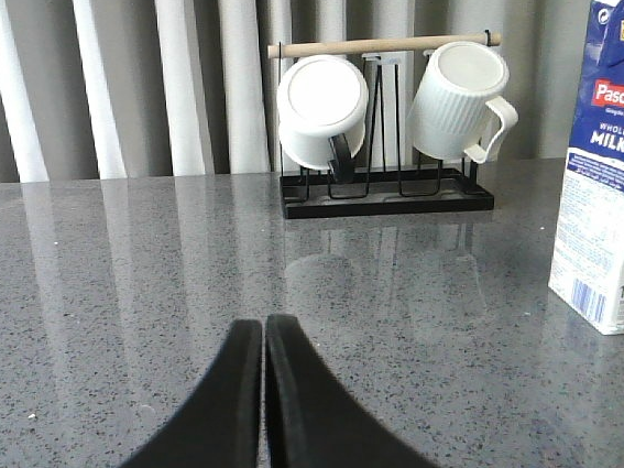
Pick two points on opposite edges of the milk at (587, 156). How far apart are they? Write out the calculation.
Real span: about 19.2 cm
Edge pixels: (587, 23), (587, 319)
Apparent span = 319 - 23 = 296 px
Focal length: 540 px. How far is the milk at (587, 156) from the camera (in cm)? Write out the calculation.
Distance from the camera = focal length * real span / apparent span = 540 * 19.2 / 296 = 35.0 cm
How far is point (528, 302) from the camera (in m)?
0.385
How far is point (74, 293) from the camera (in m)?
0.432
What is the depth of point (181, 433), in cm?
7.1
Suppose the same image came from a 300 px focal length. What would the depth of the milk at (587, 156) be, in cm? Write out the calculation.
Distance from the camera = focal length * real span / apparent span = 300 * 19.2 / 296 = 19.5 cm
